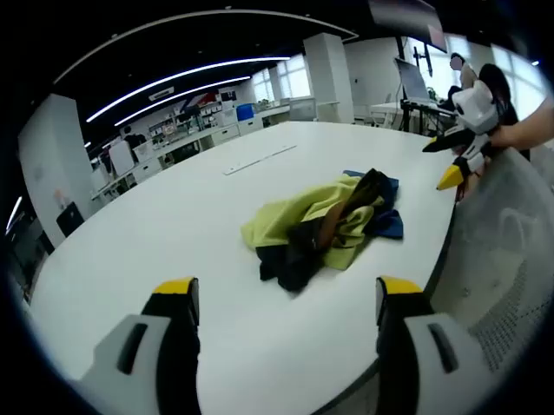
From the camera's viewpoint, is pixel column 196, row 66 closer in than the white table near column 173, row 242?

No

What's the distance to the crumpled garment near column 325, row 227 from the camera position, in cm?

Around 21.3 centimetres

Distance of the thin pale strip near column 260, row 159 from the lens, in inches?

Around 24.8 inches

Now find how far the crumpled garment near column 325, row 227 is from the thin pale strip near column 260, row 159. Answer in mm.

Around 475 millimetres

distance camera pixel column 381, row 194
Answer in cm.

Around 24.5 centimetres

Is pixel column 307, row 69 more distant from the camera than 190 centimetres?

Yes

